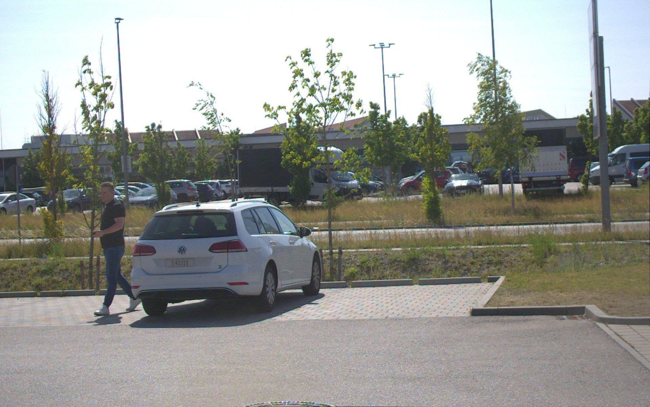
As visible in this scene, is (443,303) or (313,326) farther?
(443,303)

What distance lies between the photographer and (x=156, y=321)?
48.3 feet

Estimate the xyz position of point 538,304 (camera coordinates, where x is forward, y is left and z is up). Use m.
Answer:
(14.12, -2.63, -1.27)

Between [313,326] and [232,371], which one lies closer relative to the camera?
[232,371]

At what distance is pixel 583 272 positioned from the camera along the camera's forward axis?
19.0 meters

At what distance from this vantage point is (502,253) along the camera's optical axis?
86.5 feet

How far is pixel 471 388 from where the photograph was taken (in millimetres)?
8770

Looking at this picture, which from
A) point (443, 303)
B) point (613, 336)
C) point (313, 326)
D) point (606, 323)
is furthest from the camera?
point (443, 303)

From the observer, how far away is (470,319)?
43.5ft

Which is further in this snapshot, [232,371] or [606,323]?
[606,323]

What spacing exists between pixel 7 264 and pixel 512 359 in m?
21.0

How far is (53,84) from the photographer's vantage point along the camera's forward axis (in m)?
34.3

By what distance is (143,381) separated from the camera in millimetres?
9405

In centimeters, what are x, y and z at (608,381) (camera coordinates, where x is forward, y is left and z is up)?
(877, -216, -136)

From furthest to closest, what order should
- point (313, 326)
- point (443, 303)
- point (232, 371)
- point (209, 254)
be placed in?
point (443, 303), point (209, 254), point (313, 326), point (232, 371)

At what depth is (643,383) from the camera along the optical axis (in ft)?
28.5

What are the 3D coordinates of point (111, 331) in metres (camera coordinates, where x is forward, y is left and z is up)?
(13.50, 2.46, -1.53)

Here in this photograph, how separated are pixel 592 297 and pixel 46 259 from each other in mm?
17660

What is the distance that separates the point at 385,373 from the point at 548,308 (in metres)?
4.51

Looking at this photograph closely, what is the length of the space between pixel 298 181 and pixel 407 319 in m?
46.4

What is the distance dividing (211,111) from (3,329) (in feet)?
133

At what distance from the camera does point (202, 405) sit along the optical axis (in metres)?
8.24

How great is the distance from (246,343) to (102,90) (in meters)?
14.4
